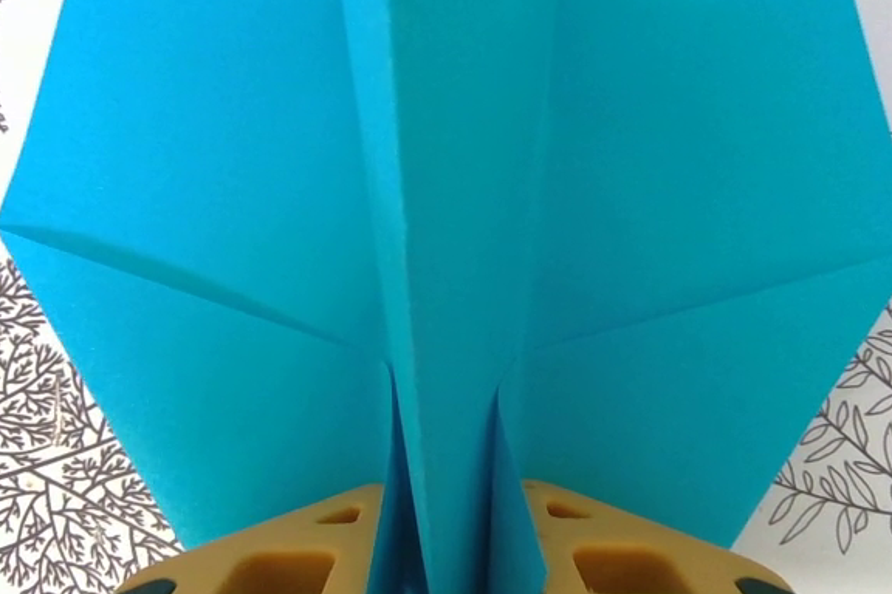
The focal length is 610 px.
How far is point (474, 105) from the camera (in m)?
0.078
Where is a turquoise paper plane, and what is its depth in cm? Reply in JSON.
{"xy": [442, 211], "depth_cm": 7.8}
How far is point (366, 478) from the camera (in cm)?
8.8
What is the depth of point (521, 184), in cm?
8.5
